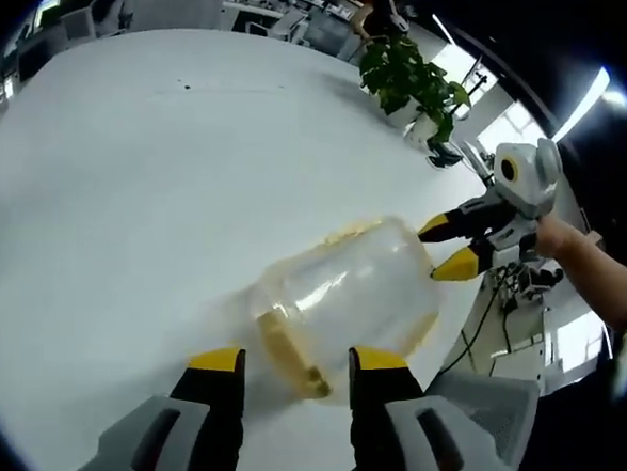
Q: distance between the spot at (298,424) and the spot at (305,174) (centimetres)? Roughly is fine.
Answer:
~29 cm
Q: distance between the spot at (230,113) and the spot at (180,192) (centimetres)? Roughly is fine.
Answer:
~18 cm
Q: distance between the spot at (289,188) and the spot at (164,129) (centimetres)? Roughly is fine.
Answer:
~19 cm
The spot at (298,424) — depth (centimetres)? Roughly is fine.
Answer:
~15 cm
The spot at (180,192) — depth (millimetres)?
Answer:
~202 mm
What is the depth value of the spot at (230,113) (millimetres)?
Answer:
~300 mm
